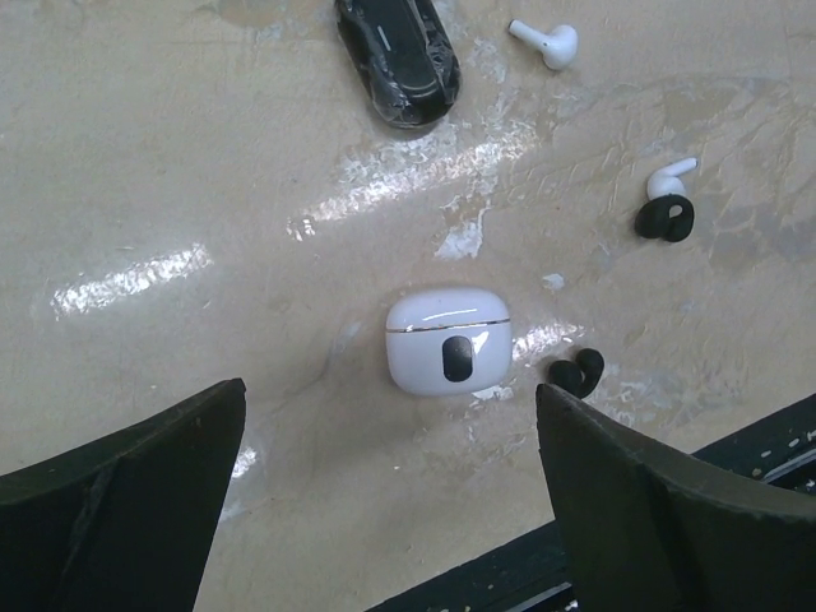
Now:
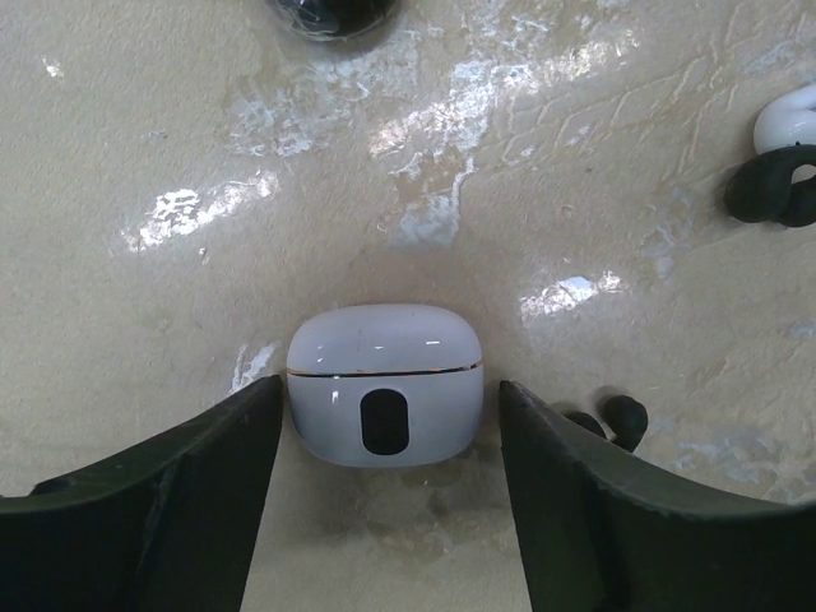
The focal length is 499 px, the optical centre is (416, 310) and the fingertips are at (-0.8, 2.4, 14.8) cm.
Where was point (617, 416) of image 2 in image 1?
[586, 360]
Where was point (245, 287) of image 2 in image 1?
[343, 280]
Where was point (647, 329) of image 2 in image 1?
[597, 307]
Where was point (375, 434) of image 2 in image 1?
[452, 366]
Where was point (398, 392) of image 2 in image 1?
[466, 338]
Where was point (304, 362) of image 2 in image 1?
[399, 323]
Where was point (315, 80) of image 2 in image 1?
[394, 150]
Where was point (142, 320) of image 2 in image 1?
[268, 304]
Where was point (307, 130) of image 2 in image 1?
[388, 180]
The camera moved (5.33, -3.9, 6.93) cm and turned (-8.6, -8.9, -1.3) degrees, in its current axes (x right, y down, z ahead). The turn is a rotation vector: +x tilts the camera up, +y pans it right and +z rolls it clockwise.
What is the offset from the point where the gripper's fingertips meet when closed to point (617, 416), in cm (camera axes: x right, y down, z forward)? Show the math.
Same point in image 1: (586, 360)
Lens distortion: small
Corrected for the turn = (586, 360) rotated by (8.6, 8.9, 1.3) degrees = (677, 291)
Shift in y = 291 - 416 = -125 px
Pixels from centre = 291 - 310 = -19 px
Depth = (focal length * move down - pixels from centre * move ahead) / shift = (499 * (-3.9) - (-19) * 6.93) / (-125) = (-1946.1 - (-131.67)) / (-125) = -1814.43 / (-125) = 14.5 cm
Right of the camera = (x - centre x) * depth / focal length = (617 - 416) * 14.5 / 499 = 5.8 cm
Down from the camera = (y - centre y) * depth / focal length = (416 - 310) * 14.5 / 499 = 3.1 cm
Offset = (right, down, depth) - fingertips = (5.8, 3.1, 14.5) - (-0.8, 2.4, 14.8) = (6.6, 0.7, -0.3) cm
Between the fingers? no
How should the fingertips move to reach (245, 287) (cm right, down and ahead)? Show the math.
Same point in image 1: (343, 280)
Lens distortion: small
Corrected for the turn = (343, 280) rotated by (8.6, 8.9, 1.3) degrees = (422, 203)
Shift in x = 422 - 245 = 177 px
Pixels from centre = 422 - 416 = 6 px
Depth = (focal length * move right - pixels from centre * move ahead) / shift = (499 * 5.33 - 6 * 6.93) / 177 = (2659.67 - 41.58) / 177 = 2618.09 / 177 = 14.8 cm
Right of the camera = (x - centre x) * depth / focal length = (245 - 416) * 14.8 / 499 = -5.1 cm
Down from the camera = (y - centre y) * depth / focal length = (287 - 310) * 14.8 / 499 = -0.7 cm
Offset = (right, down, depth) - fingertips = (-5.1, -0.7, 14.8) - (-0.8, 2.4, 14.8) = (-4.3, -3.1, 0.0) cm
Between the fingers? no
